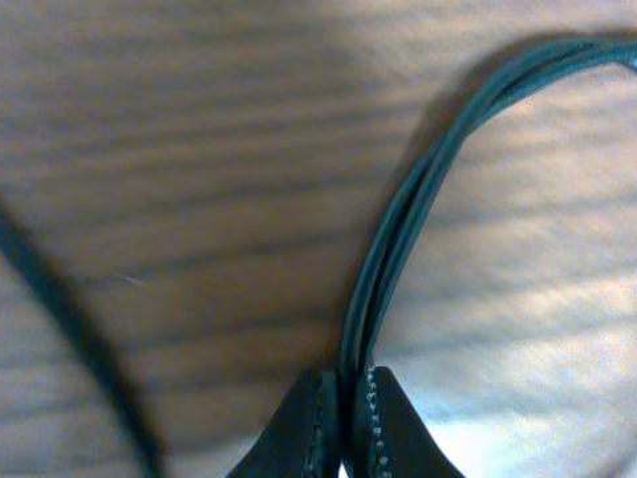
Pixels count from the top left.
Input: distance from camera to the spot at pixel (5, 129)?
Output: Close to 8.7cm.
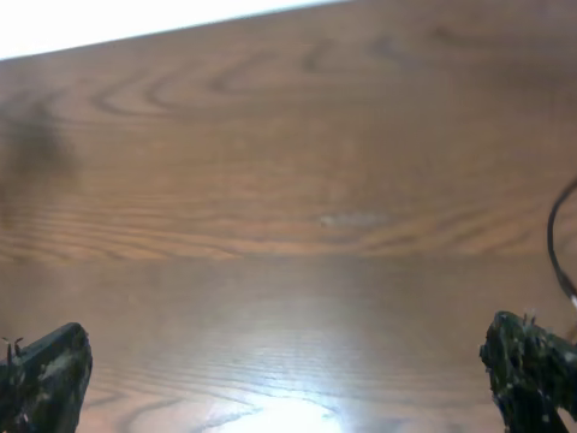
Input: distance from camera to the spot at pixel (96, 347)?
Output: Close to 53.6cm.
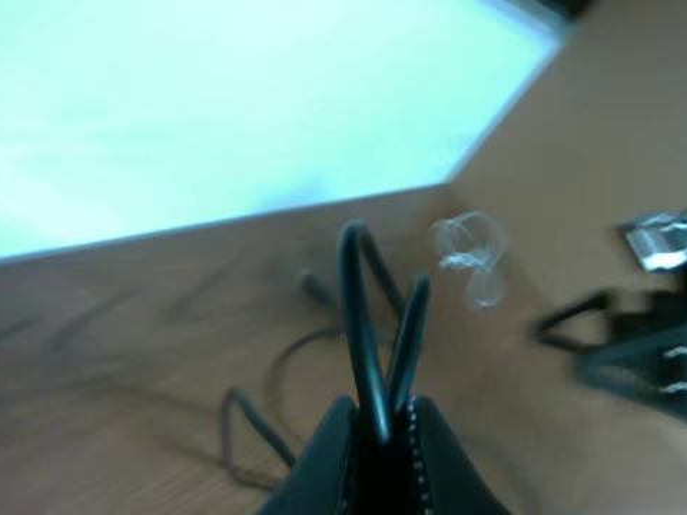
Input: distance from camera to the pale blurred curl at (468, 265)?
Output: Close to 85.4cm.
